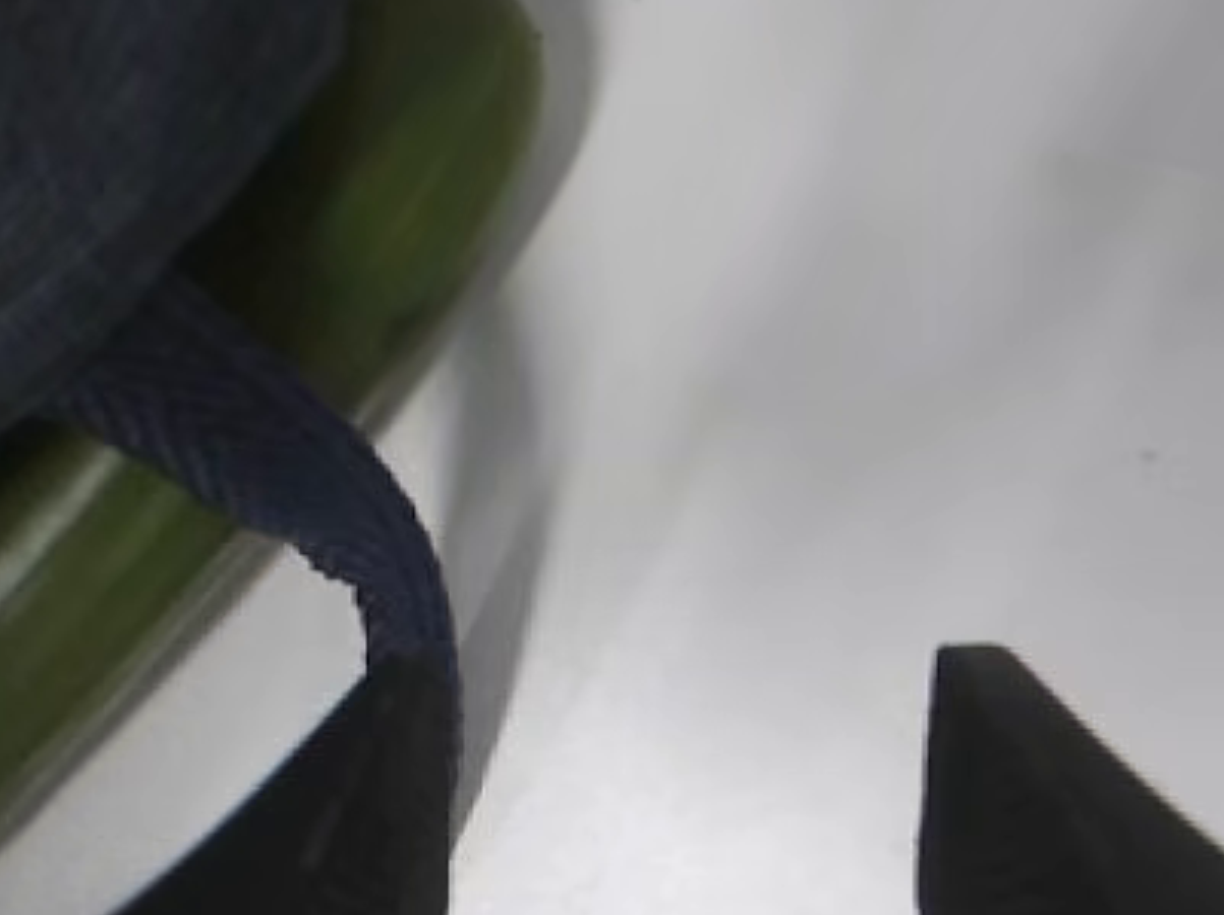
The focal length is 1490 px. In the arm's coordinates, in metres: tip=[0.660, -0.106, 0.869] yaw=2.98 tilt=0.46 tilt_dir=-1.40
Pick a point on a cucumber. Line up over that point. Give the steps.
Cucumber: pixel (352, 187)
Spot straight below the gripper: (765, 637)
Offset right in the picture: about -0.042 m
Offset up in the picture: about 0.053 m
Picture right, in the arm's axes = (cos(yaw), sin(yaw)) = (cos(2.98), sin(2.98)) = (-0.987, 0.161)
Picture up, in the arm's axes = (-sin(yaw), cos(yaw)) = (-0.161, -0.987)
Move = offset right * picture right + offset up * picture up = -0.042 * (-0.987, 0.161) + 0.053 * (-0.161, -0.987) = (0.033, -0.059) m
Goal = tip + move = (0.660, -0.106) + (0.033, -0.059) = (0.693, -0.165) m
Distance to move = sqrt(0.033^2 + (-0.059)^2) = 0.068 m
Lined up to begin with (within 0.02 m)? 0.068 >= 0.02, so no
